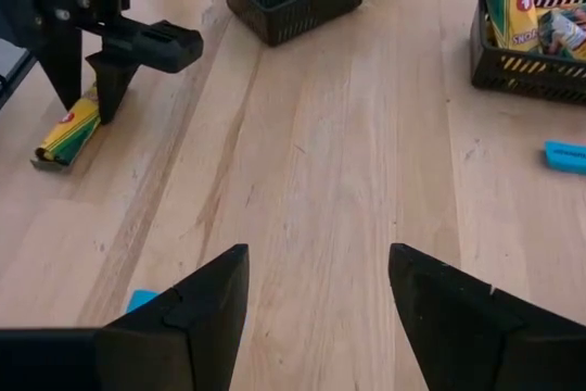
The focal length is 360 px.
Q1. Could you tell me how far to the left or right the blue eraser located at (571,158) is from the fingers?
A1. 0.226 m to the right

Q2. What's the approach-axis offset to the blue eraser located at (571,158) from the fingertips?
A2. 0.189 m

